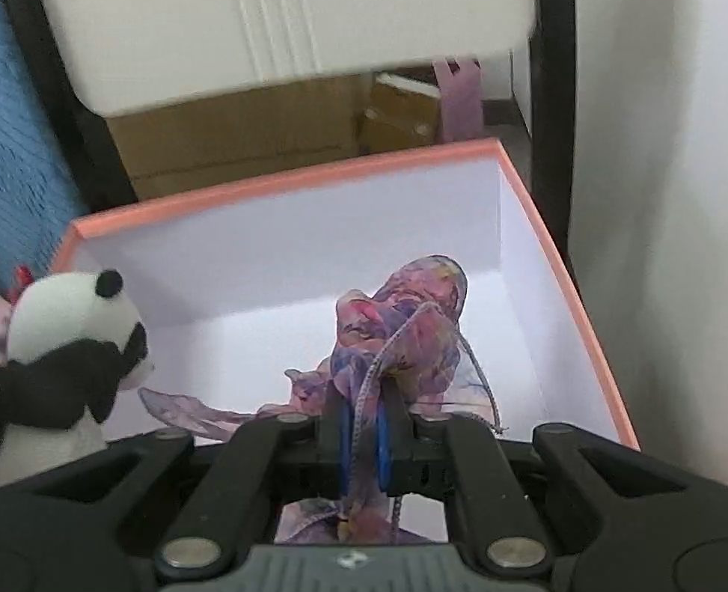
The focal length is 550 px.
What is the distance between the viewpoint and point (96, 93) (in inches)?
12.08

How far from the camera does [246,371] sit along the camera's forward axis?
0.38 metres

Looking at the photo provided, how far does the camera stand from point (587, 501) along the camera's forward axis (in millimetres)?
68

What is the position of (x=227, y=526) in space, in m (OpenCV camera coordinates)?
(-0.017, 0.029, 0.063)

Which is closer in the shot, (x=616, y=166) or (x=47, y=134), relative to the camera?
(x=47, y=134)

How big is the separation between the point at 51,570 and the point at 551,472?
2.86 inches

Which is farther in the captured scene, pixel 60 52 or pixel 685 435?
pixel 685 435

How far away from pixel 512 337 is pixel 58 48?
350mm

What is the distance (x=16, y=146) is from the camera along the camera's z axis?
0.32 m

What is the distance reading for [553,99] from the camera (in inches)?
12.09

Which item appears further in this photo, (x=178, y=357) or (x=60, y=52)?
(x=178, y=357)

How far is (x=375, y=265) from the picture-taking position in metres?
0.40

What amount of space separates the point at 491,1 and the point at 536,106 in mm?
76

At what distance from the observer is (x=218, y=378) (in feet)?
1.25

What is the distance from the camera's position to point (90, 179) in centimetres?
34.1

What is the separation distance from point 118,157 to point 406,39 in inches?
8.60

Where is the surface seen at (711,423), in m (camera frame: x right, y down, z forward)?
(0.248, 0.094, 0.335)
